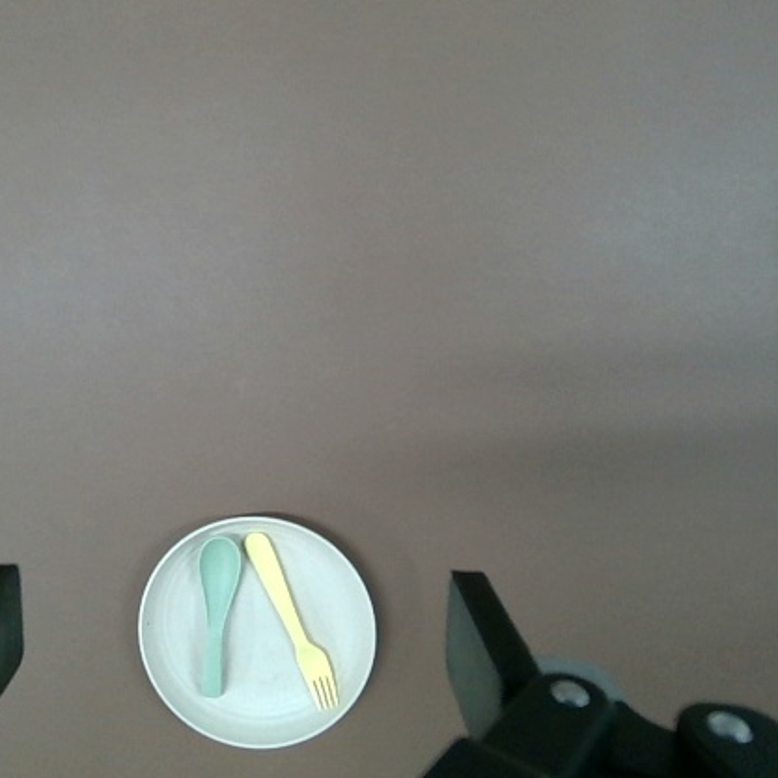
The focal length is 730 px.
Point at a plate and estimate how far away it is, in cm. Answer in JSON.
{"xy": [265, 711], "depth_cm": 62.4}
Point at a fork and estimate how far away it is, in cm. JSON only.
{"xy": [310, 657], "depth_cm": 61.5}
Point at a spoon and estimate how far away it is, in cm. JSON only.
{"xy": [221, 564], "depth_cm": 61.1}
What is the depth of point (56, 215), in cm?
62.3
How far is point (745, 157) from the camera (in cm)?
58.5
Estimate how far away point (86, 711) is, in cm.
63.7
